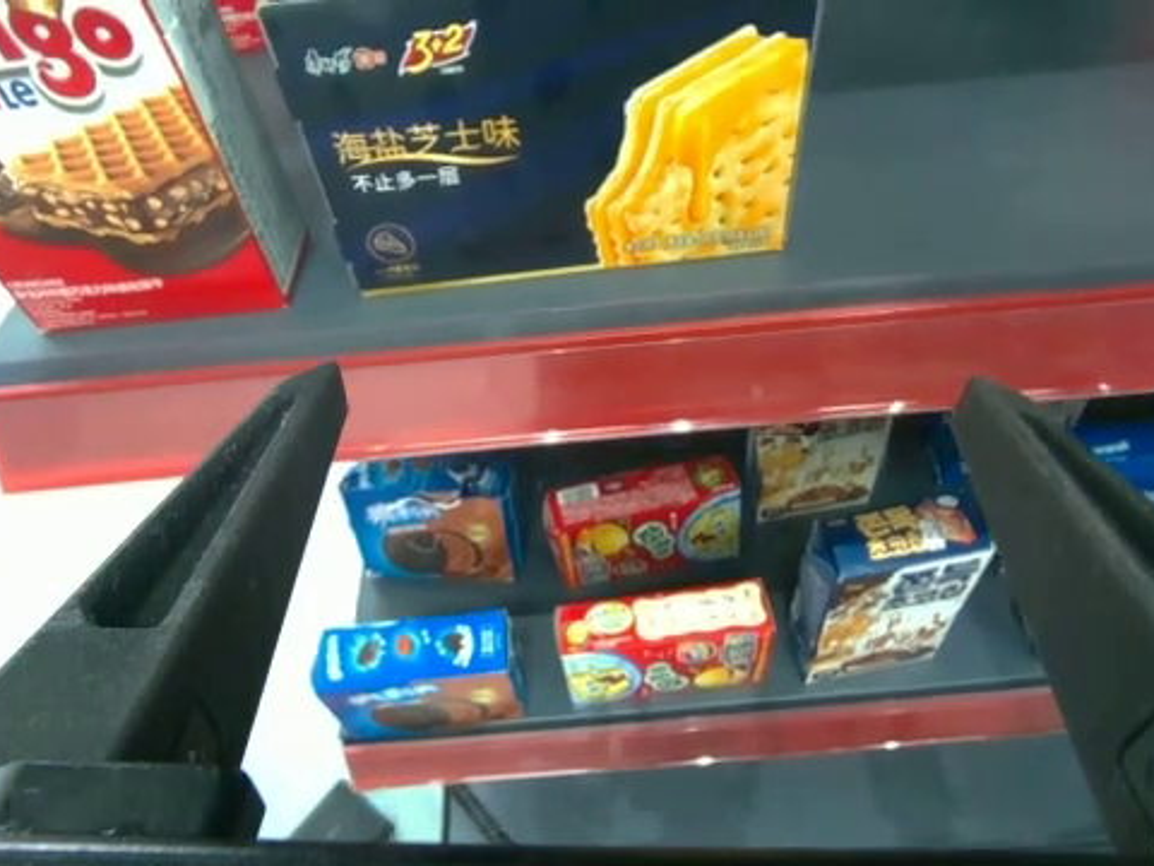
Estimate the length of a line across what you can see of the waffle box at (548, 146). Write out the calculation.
Actual span ≈ 15.2 cm
Opposite edges: (308, 146), (796, 146)
Span in the image = 796 - 308 = 488 px
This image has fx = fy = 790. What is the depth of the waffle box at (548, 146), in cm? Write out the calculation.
Distance from the camera = focal length × actual span / span in the image = 790 × 15.2 / 488 = 24.6 cm
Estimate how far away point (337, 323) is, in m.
0.27
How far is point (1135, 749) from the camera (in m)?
0.08
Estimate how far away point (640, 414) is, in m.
0.27
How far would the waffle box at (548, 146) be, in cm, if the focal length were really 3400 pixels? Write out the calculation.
Distance from the camera = focal length × actual span / span in the image = 3400 × 15.2 / 488 = 105.9 cm
